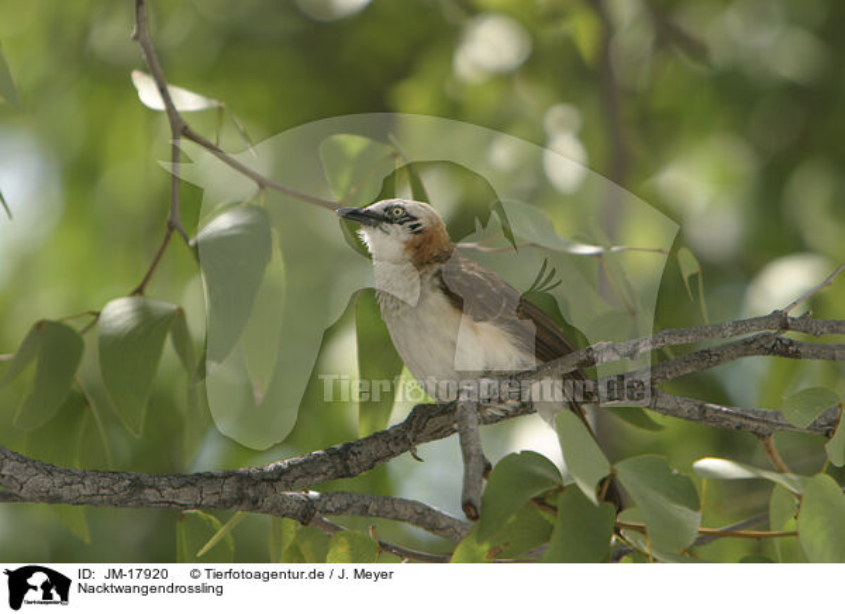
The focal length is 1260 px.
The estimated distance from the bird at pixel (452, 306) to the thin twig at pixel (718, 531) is 26 cm.
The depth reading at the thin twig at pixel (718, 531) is 63 cm.
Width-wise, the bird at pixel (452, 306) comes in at 8 cm.
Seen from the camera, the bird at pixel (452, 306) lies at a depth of 82 cm.
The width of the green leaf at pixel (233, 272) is 3 cm.
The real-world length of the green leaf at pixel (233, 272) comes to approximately 8 cm.
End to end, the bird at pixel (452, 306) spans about 26 cm.
